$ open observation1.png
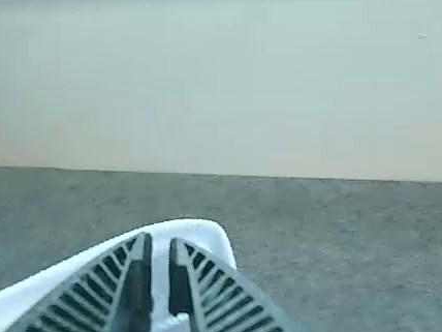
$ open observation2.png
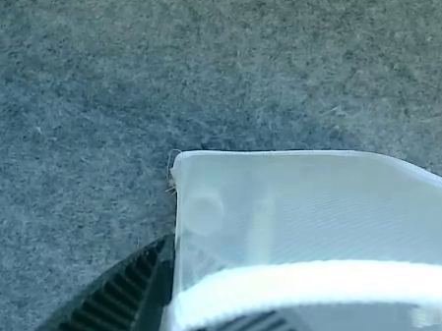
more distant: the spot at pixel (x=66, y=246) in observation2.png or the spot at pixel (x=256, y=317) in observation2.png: spot at pixel (x=66, y=246) in observation2.png
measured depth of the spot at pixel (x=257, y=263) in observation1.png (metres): 0.41
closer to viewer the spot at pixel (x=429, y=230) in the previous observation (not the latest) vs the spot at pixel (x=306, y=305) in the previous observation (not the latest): spot at pixel (x=306, y=305) in the previous observation (not the latest)
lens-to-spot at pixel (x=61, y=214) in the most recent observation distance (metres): 0.27
